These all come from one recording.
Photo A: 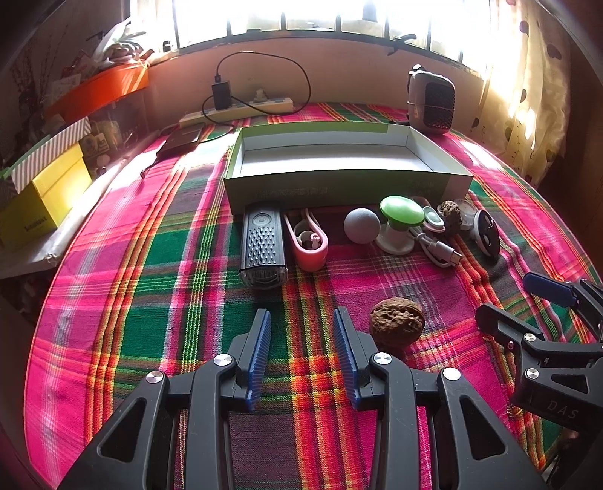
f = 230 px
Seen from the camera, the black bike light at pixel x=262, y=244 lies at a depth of 13.8 centimeters.
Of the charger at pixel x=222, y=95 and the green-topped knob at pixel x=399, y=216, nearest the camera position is the green-topped knob.
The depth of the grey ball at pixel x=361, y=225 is 15.5 centimeters.
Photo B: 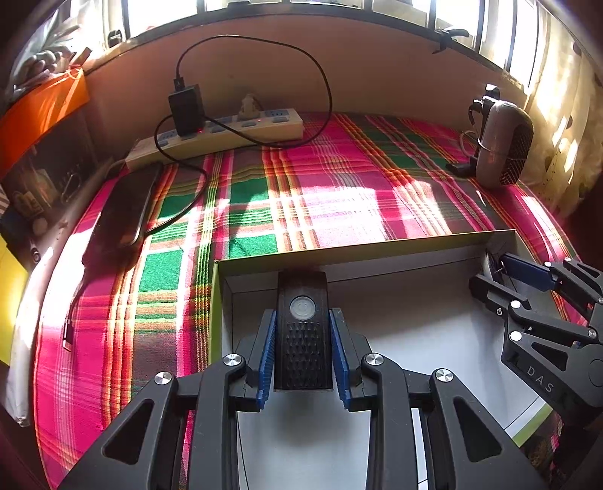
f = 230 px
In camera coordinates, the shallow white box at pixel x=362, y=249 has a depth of 12.9 centimeters.
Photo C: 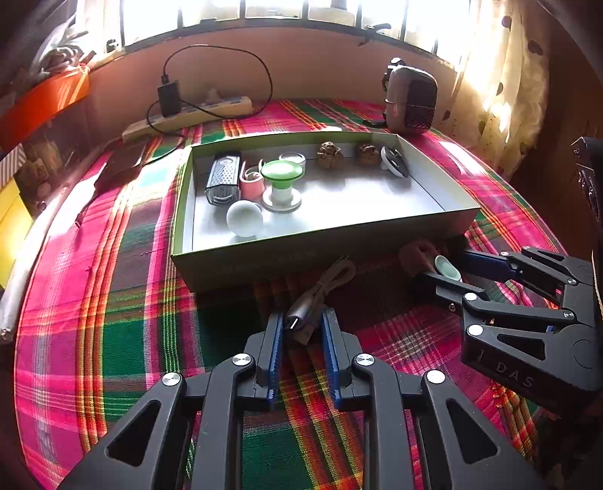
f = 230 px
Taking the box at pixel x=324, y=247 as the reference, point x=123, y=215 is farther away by 4.5 centimeters.
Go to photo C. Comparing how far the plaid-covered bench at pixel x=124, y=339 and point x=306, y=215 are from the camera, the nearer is the plaid-covered bench at pixel x=124, y=339.
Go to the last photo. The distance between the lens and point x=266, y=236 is 16.6 centimeters.
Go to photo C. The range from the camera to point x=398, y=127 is 33.6 centimeters.
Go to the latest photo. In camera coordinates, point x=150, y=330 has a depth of 11.6 centimeters.
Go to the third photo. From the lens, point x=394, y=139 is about 24.8 centimeters away.
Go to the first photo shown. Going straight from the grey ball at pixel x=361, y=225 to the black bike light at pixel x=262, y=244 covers 6.8 centimeters.
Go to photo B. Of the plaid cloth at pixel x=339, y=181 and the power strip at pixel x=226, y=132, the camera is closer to the plaid cloth.
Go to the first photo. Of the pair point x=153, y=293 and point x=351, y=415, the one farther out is point x=153, y=293.
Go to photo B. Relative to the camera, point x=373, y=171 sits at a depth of 23.8 centimeters.
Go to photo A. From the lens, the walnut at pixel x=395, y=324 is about 10.2 centimeters away.
